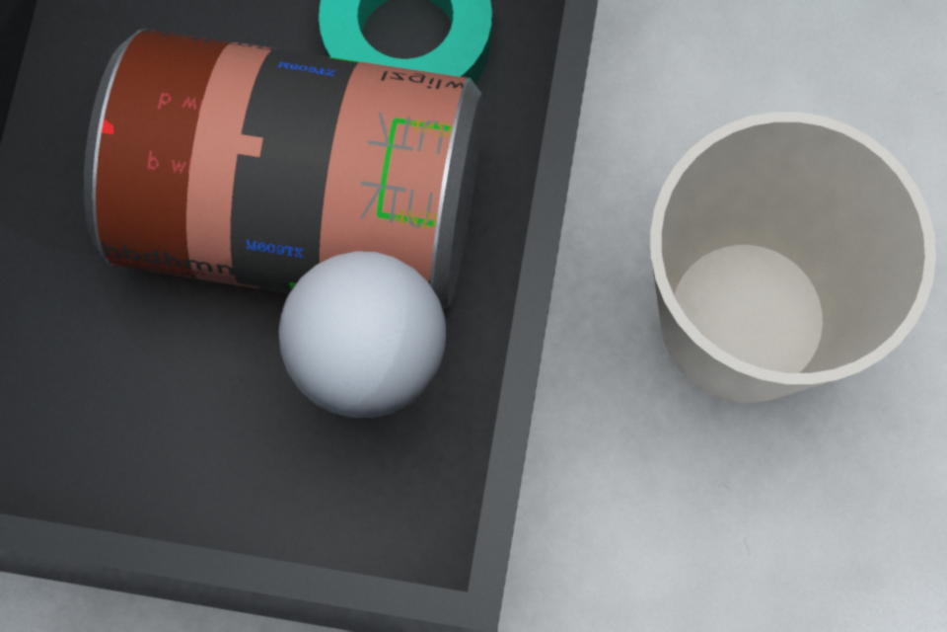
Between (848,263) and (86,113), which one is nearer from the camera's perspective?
(848,263)

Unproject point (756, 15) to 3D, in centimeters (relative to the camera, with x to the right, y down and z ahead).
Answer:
(9.8, -10.4, 54.7)

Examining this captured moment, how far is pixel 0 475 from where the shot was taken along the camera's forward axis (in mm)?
506

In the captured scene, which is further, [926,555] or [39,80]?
[39,80]

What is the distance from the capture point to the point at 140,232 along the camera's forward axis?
46.7 cm

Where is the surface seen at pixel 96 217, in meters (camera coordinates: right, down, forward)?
(-0.111, -0.029, 0.466)

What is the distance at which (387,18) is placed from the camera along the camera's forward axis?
0.545 metres

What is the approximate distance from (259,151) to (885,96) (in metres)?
0.221

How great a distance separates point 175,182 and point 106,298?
0.079 m

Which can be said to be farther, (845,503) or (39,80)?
(39,80)

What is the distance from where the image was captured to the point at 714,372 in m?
0.458

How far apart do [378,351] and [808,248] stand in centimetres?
15.9

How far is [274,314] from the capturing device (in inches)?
20.41

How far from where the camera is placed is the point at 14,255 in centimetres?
52.4

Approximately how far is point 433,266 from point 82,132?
150 millimetres

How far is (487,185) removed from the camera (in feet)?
1.736

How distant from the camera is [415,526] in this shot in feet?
1.642
